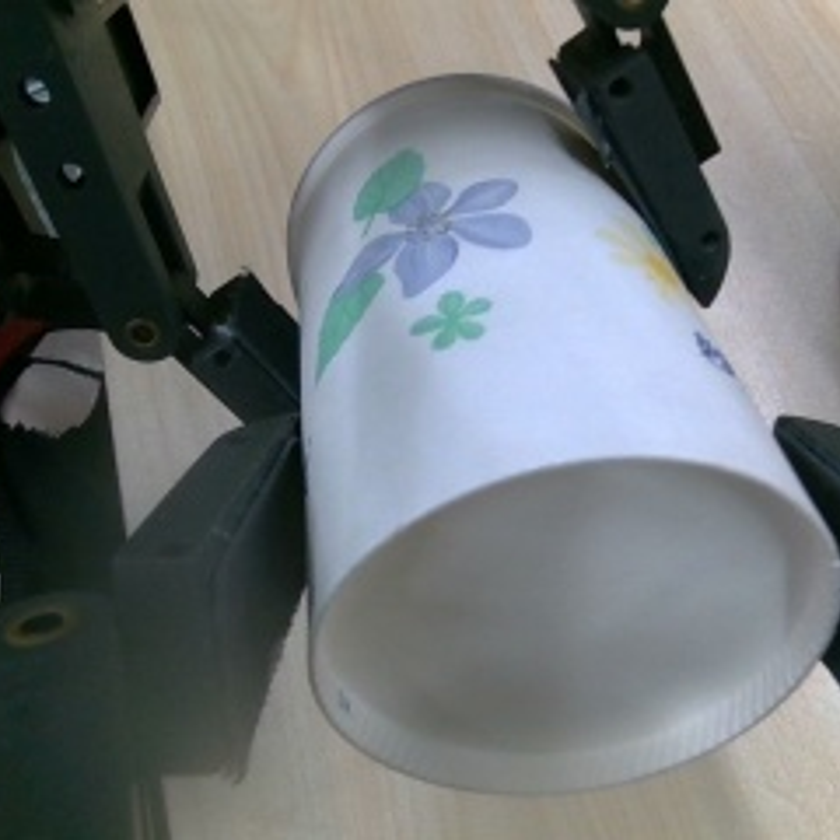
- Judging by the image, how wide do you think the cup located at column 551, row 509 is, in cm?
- 4.3 centimetres.
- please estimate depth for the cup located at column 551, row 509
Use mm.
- 66 millimetres.
